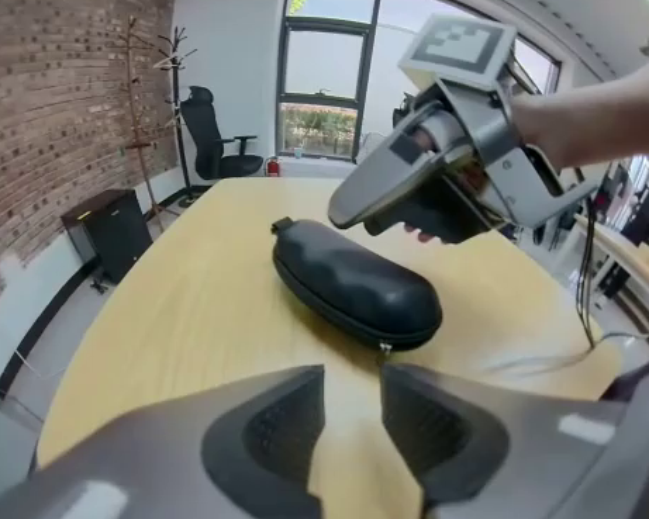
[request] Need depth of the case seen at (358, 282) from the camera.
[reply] 0.5 feet
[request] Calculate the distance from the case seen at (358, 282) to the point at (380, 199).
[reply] 0.2 feet
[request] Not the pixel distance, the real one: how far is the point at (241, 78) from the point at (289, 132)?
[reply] 2.6 feet
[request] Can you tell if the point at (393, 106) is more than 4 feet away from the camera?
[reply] yes
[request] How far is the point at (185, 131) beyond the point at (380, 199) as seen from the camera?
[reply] 5.8 feet
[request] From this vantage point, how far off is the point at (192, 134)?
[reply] 4.9 feet
